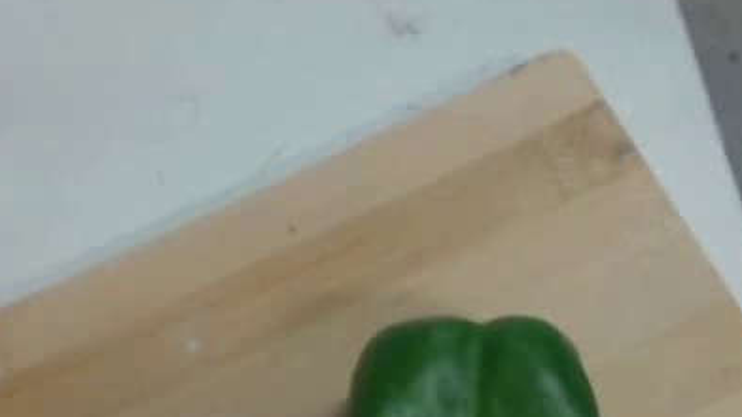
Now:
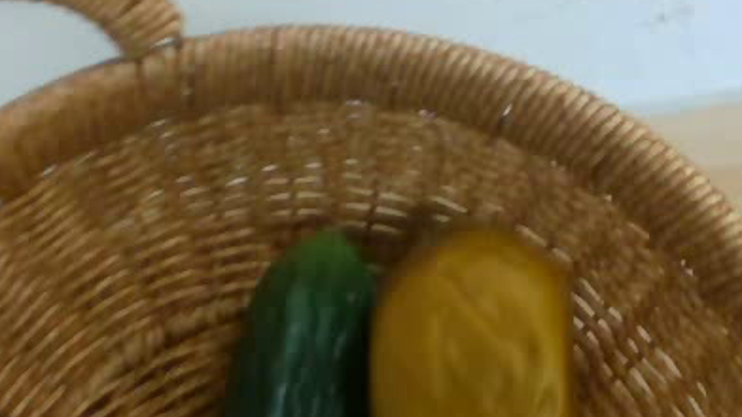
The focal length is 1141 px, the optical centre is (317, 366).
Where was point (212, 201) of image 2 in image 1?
out of view
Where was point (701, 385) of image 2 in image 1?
out of view
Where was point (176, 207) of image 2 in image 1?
out of view
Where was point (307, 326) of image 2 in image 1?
out of view
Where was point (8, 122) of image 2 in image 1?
out of view
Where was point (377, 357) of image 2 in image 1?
out of view
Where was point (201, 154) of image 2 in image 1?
out of view
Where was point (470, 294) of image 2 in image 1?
out of view
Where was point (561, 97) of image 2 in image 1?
out of view
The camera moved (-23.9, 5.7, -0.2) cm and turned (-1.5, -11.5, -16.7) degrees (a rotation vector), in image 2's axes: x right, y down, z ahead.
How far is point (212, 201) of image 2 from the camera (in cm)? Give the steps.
Match in image 1: out of view, so can't triangulate
Estimated depth ≈ 32.2 cm
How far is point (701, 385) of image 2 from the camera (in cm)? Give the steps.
Match in image 1: out of view, so can't triangulate
Estimated depth ≈ 28.4 cm
